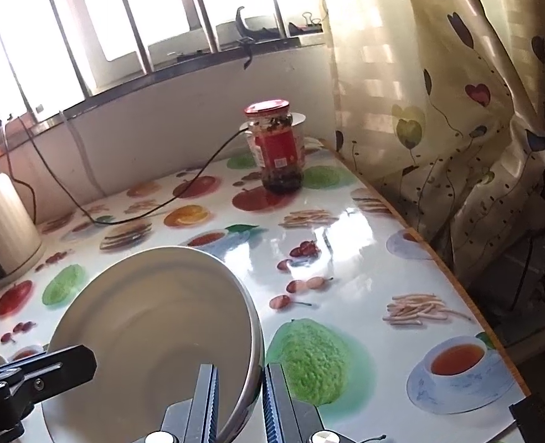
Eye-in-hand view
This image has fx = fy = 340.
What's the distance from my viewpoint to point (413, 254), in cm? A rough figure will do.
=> 35 centimeters.
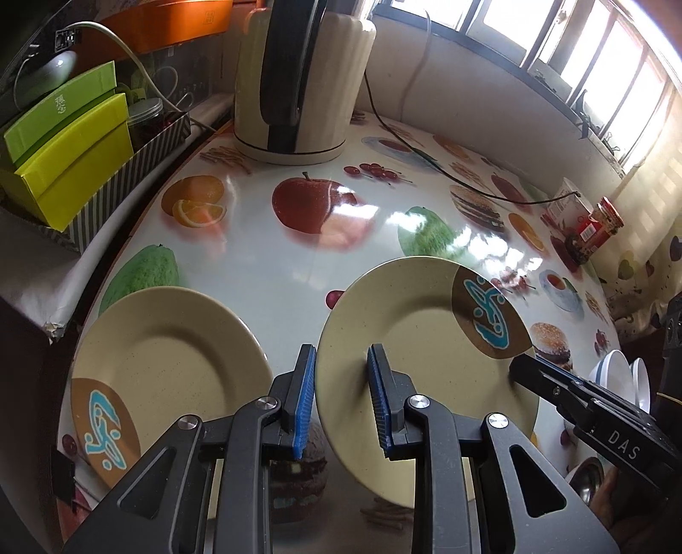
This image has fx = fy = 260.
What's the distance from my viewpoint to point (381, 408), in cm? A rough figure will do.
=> 8 centimeters.
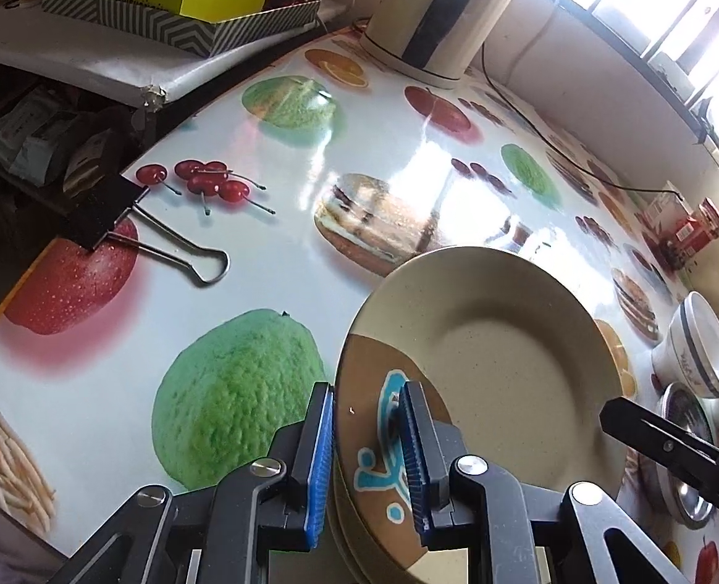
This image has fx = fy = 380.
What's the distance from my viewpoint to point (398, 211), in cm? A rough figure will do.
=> 25 centimeters.
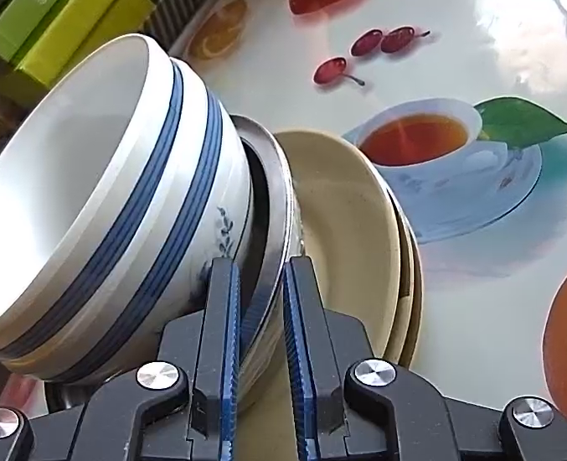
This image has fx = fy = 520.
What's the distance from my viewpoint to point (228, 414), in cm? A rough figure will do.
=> 8 centimeters.
